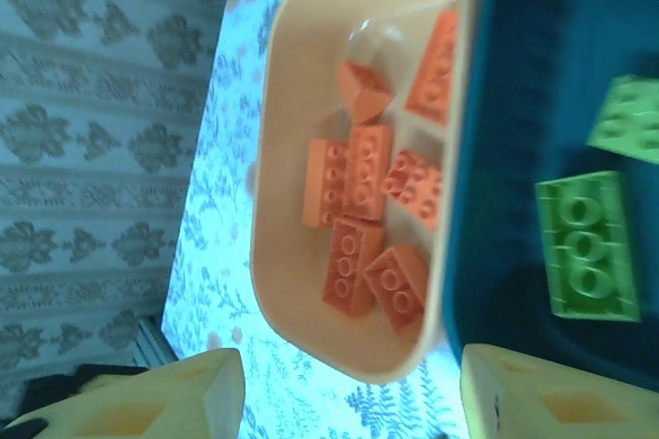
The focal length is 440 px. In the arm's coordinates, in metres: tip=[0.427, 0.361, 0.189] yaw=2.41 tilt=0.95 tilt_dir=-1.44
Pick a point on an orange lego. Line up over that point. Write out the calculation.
Orange lego: pixel (357, 243)
Spot straight below the gripper: (591, 301)
Offset right in the picture ≈ -0.145 m
Offset up in the picture ≈ 0.028 m
Picture right, in the arm's axes = (cos(yaw), sin(yaw)) = (cos(2.41), sin(2.41)) = (-0.744, 0.668)
Picture up, in the arm's axes = (-sin(yaw), cos(yaw)) = (-0.668, -0.744)
Move = offset right × picture right + offset up × picture up = -0.145 × (-0.744, 0.668) + 0.028 × (-0.668, -0.744) = (0.089, -0.118) m
New position = tip + move = (0.427, 0.361) + (0.089, -0.118) = (0.516, 0.243) m
Length of the move = √(0.089² + (-0.118)²) = 0.148 m
Lined up before moving (within 0.02 m)? 0.148 ≥ 0.02, so no
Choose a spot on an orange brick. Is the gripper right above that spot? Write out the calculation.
Orange brick: pixel (327, 154)
Spot straight below the gripper: (591, 301)
Offset right in the picture ≈ -0.163 m
Offset up in the picture ≈ 0.093 m
Picture right, in the arm's axes = (cos(yaw), sin(yaw)) = (cos(2.41), sin(2.41)) = (-0.744, 0.668)
Picture up, in the arm's axes = (-sin(yaw), cos(yaw)) = (-0.668, -0.744)
Move = offset right × picture right + offset up × picture up = -0.163 × (-0.744, 0.668) + 0.093 × (-0.668, -0.744) = (0.059, -0.178) m
New position = tip + move = (0.427, 0.361) + (0.059, -0.178) = (0.486, 0.183) m
Length of the move = √(0.059² + (-0.178)²) = 0.188 m
Lined up (within 0.02 m)? 0.188 ≥ 0.02, so no
